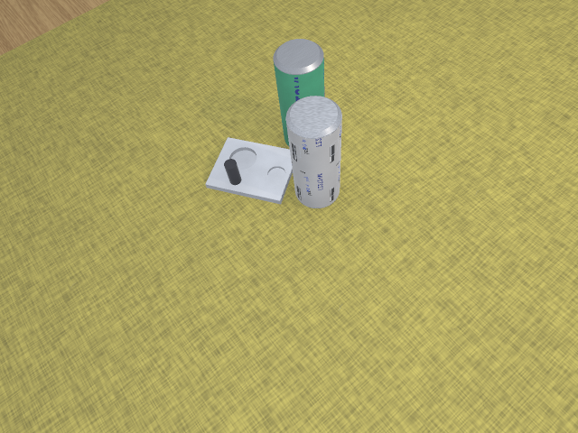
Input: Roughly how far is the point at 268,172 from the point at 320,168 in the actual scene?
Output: 0.114 meters
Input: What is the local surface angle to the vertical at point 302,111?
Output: 90°
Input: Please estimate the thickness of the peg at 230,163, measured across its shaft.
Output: 0.015 meters
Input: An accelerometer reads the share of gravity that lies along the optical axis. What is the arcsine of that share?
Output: 60°
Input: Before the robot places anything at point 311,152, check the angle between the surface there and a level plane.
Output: 90°
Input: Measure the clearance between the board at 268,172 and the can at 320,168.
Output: 0.011 meters
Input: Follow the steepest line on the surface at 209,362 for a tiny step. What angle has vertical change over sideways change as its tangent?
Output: 0°
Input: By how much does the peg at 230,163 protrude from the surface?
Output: 0.033 meters
